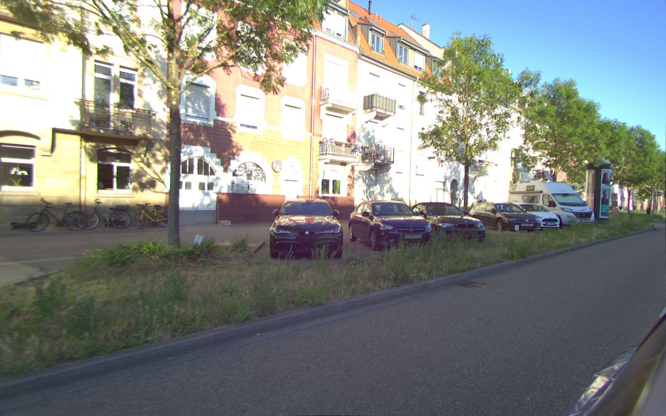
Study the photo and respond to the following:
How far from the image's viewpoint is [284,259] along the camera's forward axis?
26.4 feet

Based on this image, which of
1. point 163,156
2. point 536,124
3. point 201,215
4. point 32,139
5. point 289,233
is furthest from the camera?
point 536,124

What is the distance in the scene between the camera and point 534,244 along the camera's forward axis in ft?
34.3

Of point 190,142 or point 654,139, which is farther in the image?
point 654,139

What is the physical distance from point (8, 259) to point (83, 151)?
687 centimetres

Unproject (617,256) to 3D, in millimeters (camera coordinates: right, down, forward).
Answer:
(8507, 1480, 10137)

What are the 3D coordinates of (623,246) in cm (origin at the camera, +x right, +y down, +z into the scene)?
(1058, 147, 1235)

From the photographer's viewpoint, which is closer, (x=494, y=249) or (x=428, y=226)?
(x=494, y=249)

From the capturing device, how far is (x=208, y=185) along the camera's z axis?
17234 millimetres

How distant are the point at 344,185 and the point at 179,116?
15701 millimetres

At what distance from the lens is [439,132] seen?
57.6ft

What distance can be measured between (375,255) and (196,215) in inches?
460

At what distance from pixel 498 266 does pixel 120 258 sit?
319 inches

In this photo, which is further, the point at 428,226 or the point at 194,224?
the point at 194,224

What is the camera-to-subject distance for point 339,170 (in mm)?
22375

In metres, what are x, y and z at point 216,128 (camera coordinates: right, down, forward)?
(-5.58, -3.61, 17.14)

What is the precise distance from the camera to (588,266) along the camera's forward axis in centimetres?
846

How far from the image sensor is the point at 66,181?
13.1m

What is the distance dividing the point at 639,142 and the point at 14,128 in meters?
43.1

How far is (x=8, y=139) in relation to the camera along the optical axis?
39.7ft

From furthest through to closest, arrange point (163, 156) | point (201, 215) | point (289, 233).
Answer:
point (201, 215), point (163, 156), point (289, 233)

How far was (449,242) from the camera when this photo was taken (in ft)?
31.9

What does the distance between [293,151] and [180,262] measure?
45.9 ft
